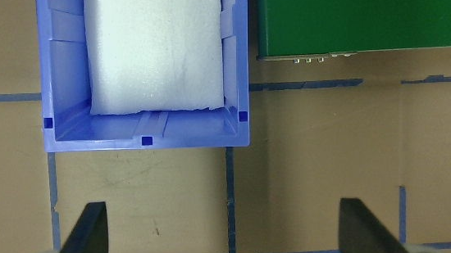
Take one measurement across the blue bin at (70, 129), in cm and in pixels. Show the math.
True size ≈ 20.2 cm
Edges: (37, 14), (246, 11)
Size in the image = √((246 - 37)² + (14 - 11)²) = 209 px
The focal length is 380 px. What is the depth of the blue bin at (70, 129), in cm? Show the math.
Distance = focal length × true size / size in the image = 380 × 20.2 / 209 = 36.7 cm
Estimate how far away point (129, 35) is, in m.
0.470
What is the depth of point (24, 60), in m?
0.503
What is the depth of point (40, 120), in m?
0.510
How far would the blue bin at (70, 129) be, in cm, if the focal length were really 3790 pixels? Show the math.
Distance = focal length × true size / size in the image = 3790 × 20.2 / 209 = 366.3 cm
